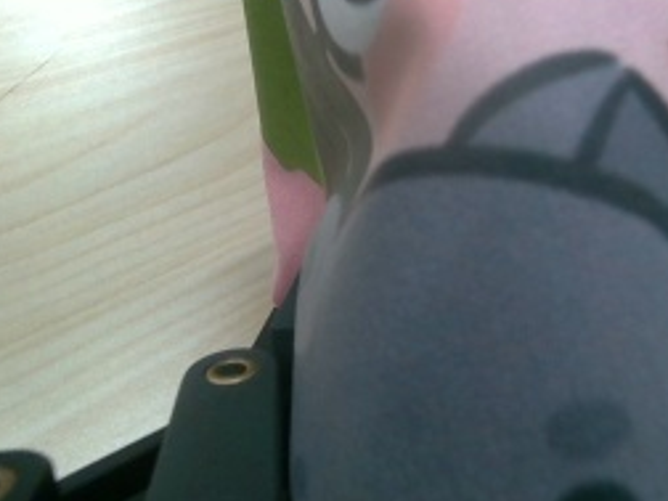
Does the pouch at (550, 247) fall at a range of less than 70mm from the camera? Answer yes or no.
Yes
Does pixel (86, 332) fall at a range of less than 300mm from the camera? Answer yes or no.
Yes
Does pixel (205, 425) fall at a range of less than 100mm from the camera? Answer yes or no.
Yes
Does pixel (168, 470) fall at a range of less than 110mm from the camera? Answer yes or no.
Yes
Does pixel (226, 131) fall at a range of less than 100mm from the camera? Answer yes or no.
No
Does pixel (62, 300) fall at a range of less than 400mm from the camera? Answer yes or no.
Yes
